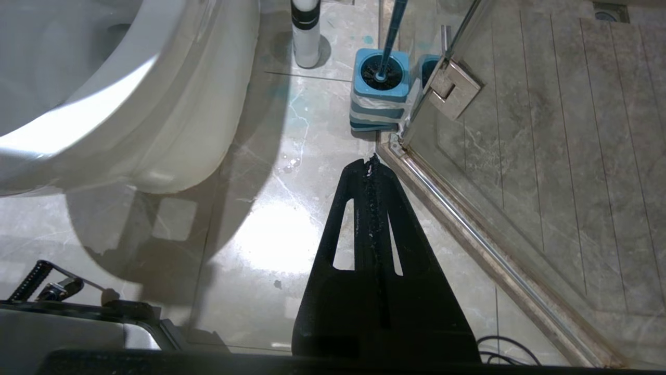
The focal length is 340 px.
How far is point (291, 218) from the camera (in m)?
0.69
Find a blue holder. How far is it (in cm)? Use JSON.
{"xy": [380, 78], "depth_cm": 60.3}
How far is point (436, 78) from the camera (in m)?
0.50
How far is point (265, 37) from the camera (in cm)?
82.8
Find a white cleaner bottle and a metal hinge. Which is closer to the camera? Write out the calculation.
White cleaner bottle: at (306, 31), depth ≈ 69.1 cm
Metal hinge: at (452, 86), depth ≈ 49.5 cm
Comparison: 49.5 < 69.1
Closer: metal hinge
